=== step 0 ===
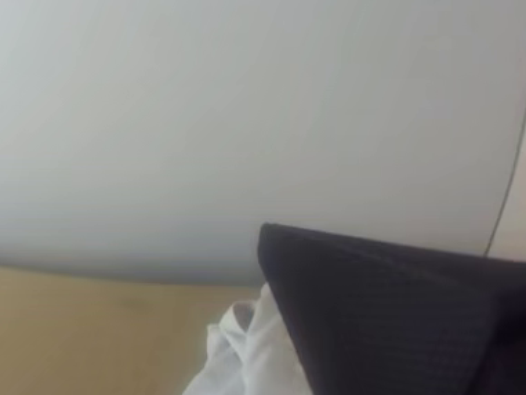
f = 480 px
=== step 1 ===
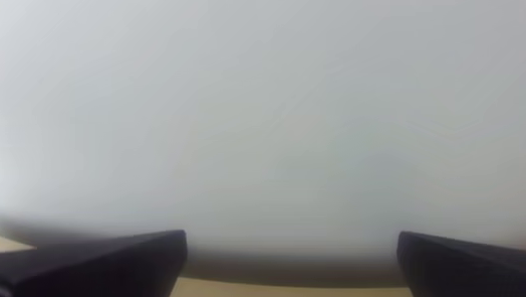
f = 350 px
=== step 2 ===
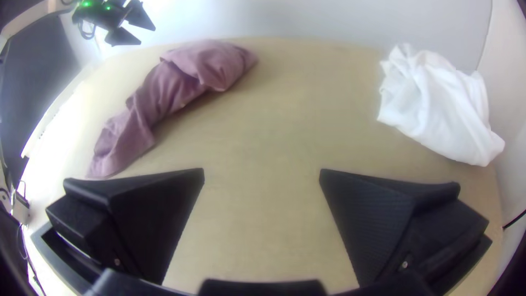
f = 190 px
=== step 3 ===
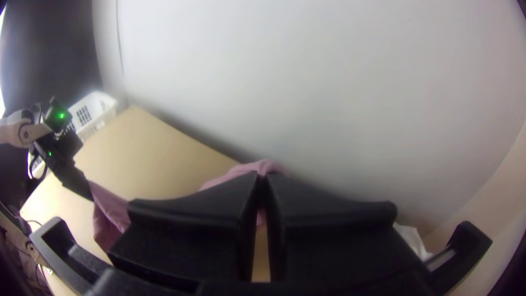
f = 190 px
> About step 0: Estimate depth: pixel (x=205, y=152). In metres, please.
Pixel (x=205, y=152) sits about 0.616m away.
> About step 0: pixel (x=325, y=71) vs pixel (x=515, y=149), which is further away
Pixel (x=515, y=149), I'd say.
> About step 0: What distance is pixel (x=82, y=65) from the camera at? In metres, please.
I'd estimate 0.534m.
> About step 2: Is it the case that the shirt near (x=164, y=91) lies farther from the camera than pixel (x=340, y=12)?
no
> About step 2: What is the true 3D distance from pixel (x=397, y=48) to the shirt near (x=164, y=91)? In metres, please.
Looks like 0.390m.
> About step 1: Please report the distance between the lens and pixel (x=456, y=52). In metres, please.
About 0.344m.
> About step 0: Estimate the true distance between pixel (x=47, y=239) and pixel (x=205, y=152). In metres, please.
Looks like 0.262m.
